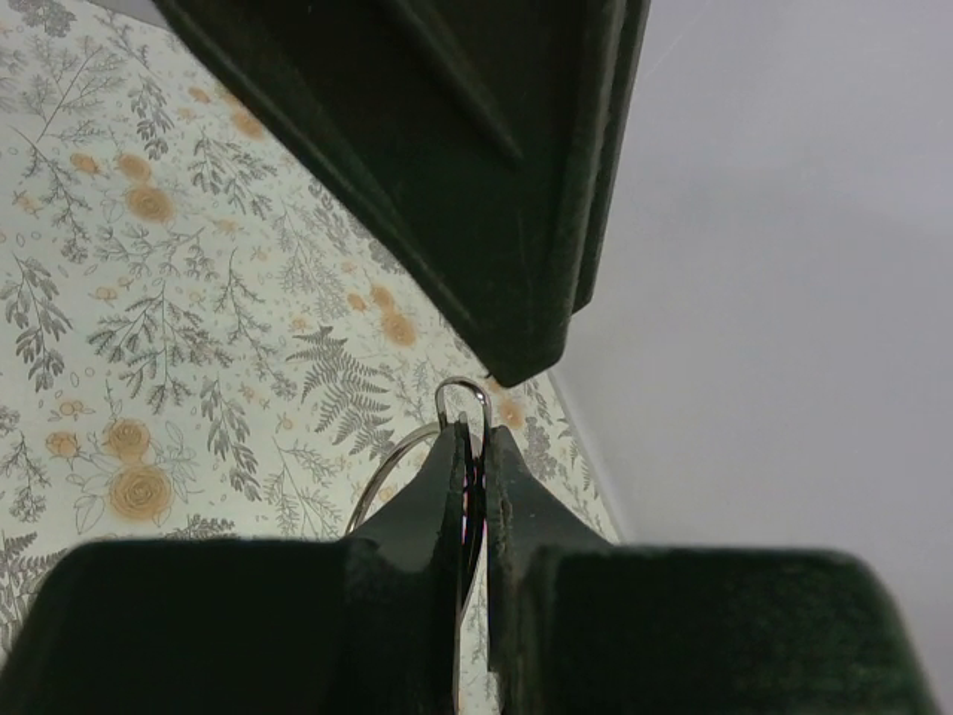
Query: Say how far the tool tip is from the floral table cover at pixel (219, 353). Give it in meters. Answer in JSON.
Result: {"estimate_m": 0.404}
